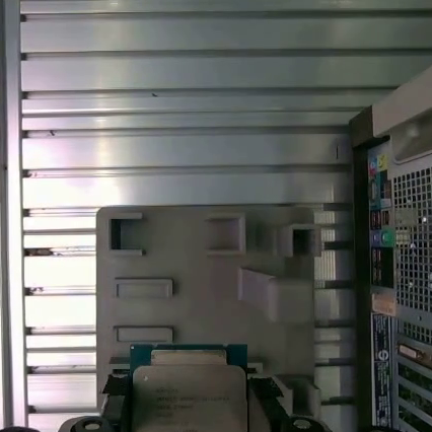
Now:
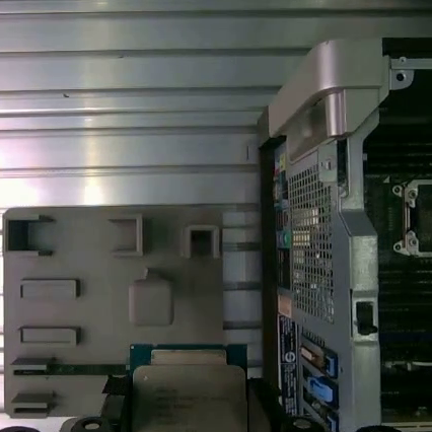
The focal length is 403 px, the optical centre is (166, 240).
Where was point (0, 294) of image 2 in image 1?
[92, 293]
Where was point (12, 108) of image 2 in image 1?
[103, 106]
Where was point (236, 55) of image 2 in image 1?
[326, 55]
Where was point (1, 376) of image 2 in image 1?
[93, 376]
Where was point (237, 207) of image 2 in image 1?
[325, 206]
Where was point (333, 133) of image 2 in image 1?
out of view
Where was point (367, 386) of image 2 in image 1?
out of view
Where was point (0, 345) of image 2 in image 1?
[92, 344]
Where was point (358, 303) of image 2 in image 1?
out of view
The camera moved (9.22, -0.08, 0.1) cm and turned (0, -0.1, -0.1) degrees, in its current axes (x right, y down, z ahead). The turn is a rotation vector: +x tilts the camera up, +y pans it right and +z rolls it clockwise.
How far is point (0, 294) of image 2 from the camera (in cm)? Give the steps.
In image 1: (92, 293)
Lens distortion: small
With the camera's turn undone = (92, 293) rotated by (0, 0.1, 0.1) degrees = (93, 293)
Shift in x = 93 - 0 = 93 px
Pixels from centre = 93 - 166 = -73 px
Depth = (focal length * move right - pixels from centre * move ahead) / shift = (403 * 9.22 - (-73) * 0.1) / 93 = (3715.66 - (-7.3)) / 93 = 3722.96 / 93 = 40.0 cm
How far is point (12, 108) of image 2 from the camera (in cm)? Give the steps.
In image 1: (103, 106)
Lens distortion: small
With the camera's turn undone = (103, 106) rotated by (0, 0.1, 0.1) degrees = (104, 106)
Shift in x = 104 - 12 = 92 px
Pixels from centre = 104 - 166 = -62 px
Depth = (focal length * move right - pixels from centre * move ahead) / shift = (403 * 9.22 - (-62) * 0.1) / 92 = (3715.66 - (-6.2)) / 92 = 3721.86 / 92 = 40.5 cm
